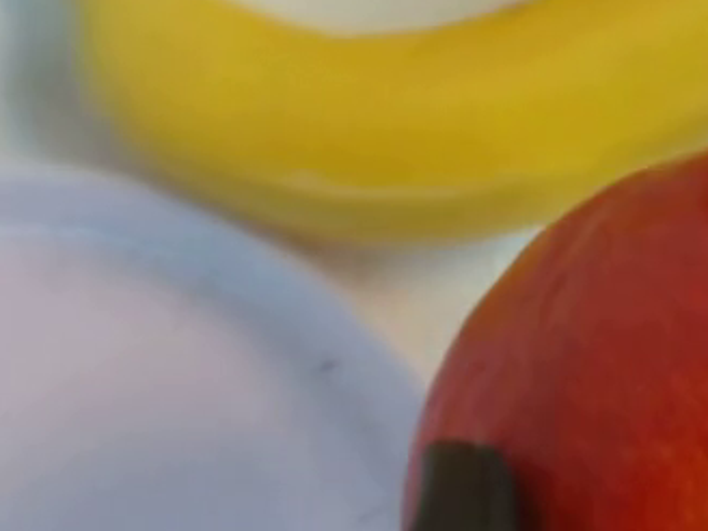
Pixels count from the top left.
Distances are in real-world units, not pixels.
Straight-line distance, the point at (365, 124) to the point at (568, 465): 12.4 cm.
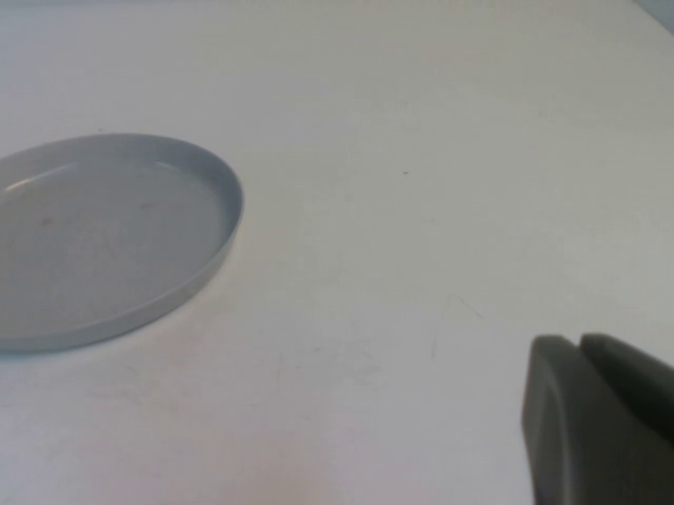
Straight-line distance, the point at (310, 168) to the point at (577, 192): 19.8 cm.
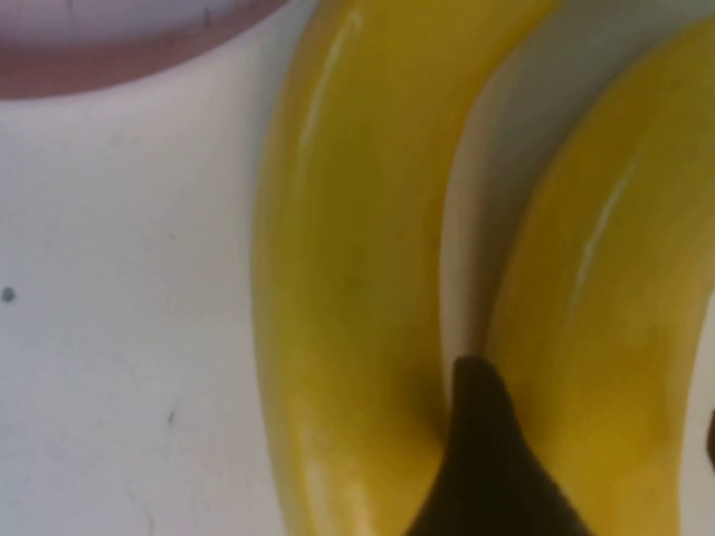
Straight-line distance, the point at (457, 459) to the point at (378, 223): 5.8 cm.
